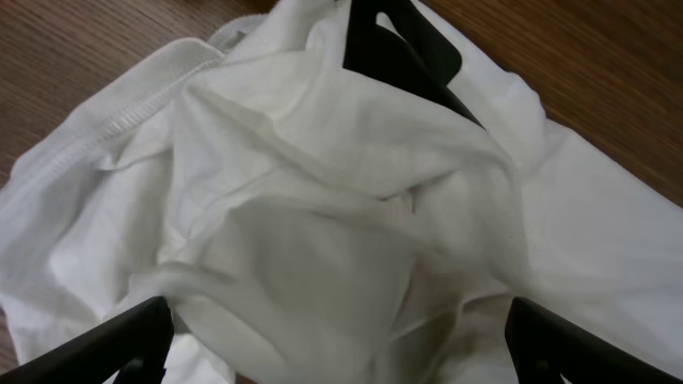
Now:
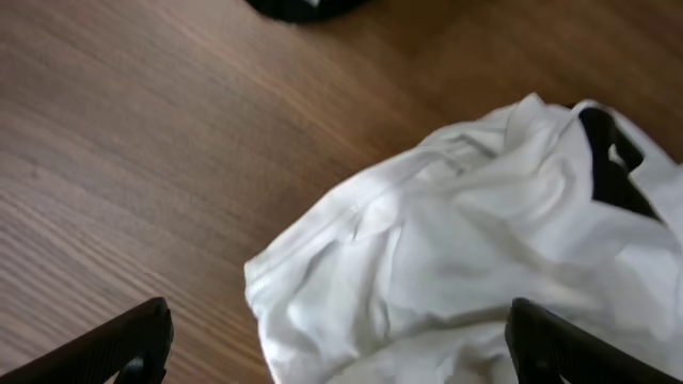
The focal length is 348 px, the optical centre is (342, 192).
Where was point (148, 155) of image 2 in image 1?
out of view
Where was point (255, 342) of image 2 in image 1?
hidden
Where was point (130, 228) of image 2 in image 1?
out of view
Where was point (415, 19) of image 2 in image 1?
out of view
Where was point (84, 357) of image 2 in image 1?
on the gripper
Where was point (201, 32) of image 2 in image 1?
out of view
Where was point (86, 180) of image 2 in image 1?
out of view
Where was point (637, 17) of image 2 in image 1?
out of view
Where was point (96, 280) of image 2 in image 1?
out of view
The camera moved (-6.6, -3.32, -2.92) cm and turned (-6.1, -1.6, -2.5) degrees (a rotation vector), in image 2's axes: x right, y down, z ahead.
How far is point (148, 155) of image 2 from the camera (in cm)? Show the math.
Match in image 1: out of view, so can't triangulate
Estimated depth ~ 19.1 cm
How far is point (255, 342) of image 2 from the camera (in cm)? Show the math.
Match in image 1: hidden, so can't triangulate
Estimated depth ~ 21.8 cm
